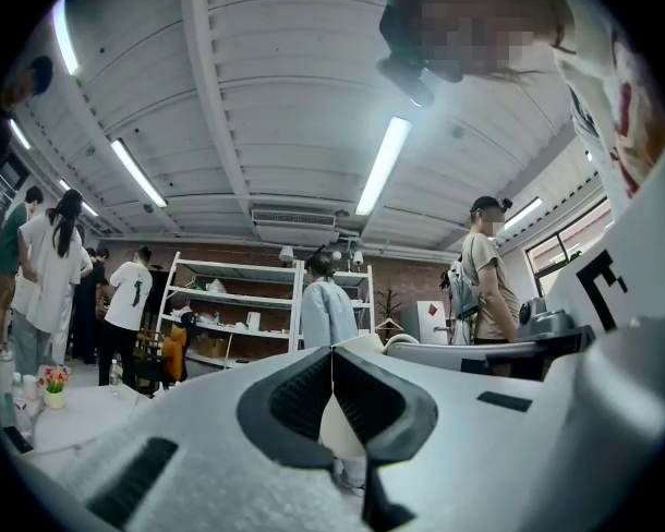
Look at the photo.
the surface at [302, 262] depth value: 2.364 metres
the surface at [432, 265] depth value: 3.513 metres
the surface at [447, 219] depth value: 2.747 metres
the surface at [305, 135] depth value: 1.569 metres
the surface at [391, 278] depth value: 3.271 metres
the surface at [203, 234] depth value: 3.036 metres
